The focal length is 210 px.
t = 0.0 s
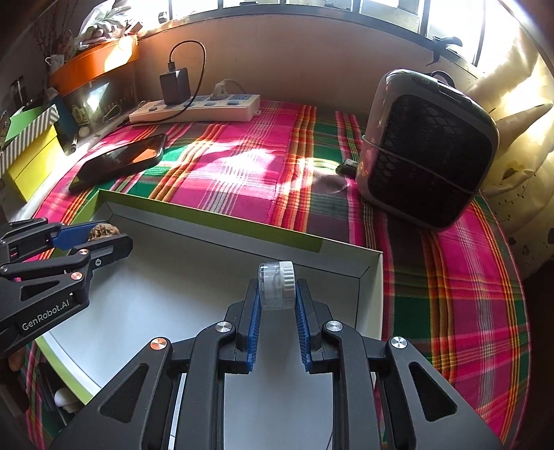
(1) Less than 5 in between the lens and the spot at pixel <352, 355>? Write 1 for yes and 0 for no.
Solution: 1
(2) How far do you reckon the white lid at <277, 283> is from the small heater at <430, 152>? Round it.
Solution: Roughly 6 in in a straight line.
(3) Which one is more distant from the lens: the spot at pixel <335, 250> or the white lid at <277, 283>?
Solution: The spot at pixel <335, 250> is further.
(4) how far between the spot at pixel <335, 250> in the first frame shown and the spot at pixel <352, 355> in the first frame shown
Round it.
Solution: It comes to 3 in.
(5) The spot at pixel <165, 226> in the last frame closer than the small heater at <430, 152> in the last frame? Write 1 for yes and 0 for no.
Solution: 0
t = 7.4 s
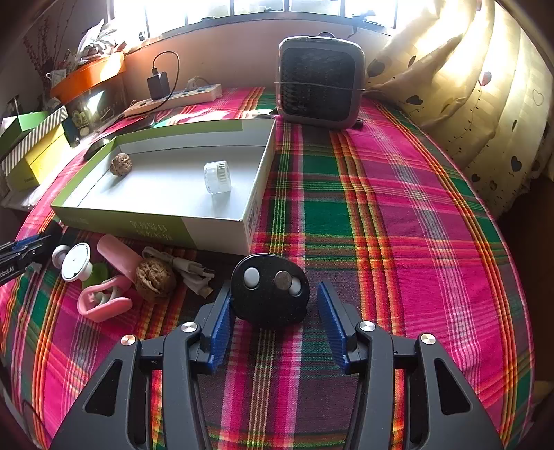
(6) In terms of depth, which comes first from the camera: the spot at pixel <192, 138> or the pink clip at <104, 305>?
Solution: The pink clip at <104, 305>, it seems.
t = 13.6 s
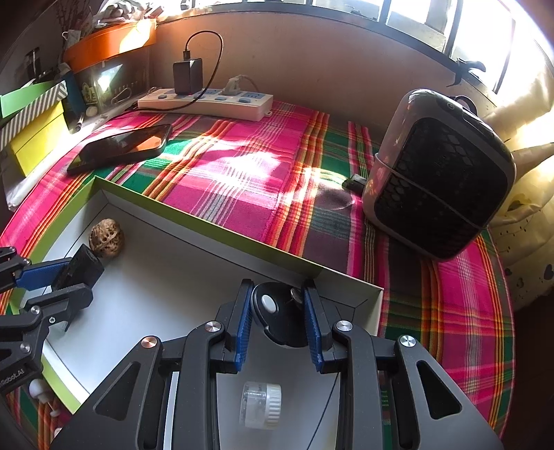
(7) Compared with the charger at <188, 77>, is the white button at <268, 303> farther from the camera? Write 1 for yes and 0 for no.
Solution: 0
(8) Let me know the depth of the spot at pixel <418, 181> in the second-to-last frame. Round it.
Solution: 8 in.
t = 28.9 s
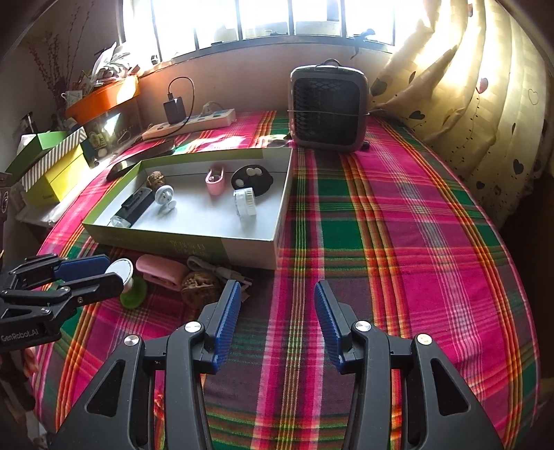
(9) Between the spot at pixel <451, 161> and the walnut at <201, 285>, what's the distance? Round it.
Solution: About 27 in, straight-line.
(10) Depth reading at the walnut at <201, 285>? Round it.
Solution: Roughly 5 in.
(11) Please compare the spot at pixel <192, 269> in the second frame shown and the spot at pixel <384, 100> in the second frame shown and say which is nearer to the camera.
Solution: It looks like the spot at pixel <192, 269> in the second frame shown is nearer.
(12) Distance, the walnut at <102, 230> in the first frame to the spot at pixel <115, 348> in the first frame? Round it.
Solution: That's roughly 3 in.
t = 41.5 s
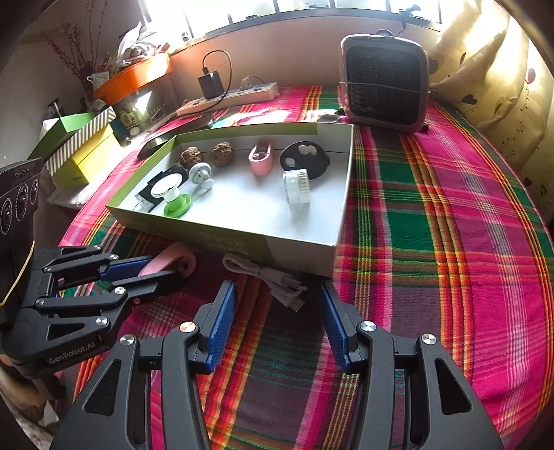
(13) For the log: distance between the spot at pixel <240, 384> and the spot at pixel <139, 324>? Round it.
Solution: Around 4 in, point to point.
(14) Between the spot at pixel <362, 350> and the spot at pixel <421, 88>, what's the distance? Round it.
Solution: I'd say 11 in.
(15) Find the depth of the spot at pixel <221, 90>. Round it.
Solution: 17 in, roughly.
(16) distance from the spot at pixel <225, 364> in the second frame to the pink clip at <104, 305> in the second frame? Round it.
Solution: I'd say 3 in.
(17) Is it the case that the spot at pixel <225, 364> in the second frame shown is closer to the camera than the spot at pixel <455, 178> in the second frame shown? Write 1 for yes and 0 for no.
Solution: 1
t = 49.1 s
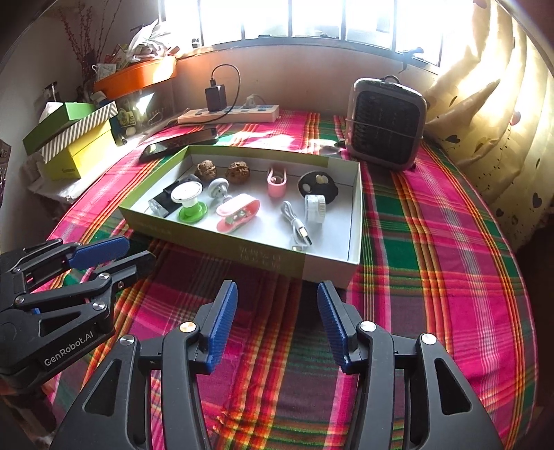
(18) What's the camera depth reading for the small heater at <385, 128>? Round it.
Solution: The small heater at <385, 128> sits about 10 in away.
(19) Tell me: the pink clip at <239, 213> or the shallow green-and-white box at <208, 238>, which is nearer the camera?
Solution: The shallow green-and-white box, by the look of it.
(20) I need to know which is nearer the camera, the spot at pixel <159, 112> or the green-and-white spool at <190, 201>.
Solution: The nearer one is the green-and-white spool at <190, 201>.
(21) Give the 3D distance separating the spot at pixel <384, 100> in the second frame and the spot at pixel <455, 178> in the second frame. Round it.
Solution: Around 13 in.
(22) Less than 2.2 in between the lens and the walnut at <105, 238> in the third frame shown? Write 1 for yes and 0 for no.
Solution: 0
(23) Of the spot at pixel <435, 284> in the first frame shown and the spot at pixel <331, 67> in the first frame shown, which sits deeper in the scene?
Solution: The spot at pixel <331, 67> in the first frame shown.
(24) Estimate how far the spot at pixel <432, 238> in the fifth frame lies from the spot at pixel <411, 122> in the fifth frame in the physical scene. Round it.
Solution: Estimated: 7 in.
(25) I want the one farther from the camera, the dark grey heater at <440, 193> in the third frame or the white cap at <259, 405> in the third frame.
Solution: I think the dark grey heater.
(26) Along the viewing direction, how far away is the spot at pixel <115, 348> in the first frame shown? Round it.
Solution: It's about 4 in away.
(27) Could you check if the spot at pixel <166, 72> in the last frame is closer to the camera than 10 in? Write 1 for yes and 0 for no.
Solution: 0
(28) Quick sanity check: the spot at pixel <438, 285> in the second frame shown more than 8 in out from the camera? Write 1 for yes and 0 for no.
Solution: 0
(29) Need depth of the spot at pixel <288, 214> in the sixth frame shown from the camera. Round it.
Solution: Around 8 in.
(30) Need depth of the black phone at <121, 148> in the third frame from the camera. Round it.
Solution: Somewhere near 8 in.
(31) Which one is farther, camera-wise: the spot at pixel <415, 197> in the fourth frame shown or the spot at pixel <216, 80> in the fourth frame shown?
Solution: The spot at pixel <216, 80> in the fourth frame shown, it's more distant.
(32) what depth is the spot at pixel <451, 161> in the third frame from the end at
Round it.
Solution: Approximately 17 in.
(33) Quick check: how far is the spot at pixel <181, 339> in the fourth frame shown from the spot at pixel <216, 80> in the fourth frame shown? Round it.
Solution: 26 in
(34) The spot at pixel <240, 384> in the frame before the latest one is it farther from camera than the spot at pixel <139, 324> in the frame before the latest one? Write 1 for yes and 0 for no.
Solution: 0
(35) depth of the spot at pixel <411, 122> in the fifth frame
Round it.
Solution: It's 8 in away.
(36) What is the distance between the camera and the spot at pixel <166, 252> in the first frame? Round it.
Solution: Close to 6 in.
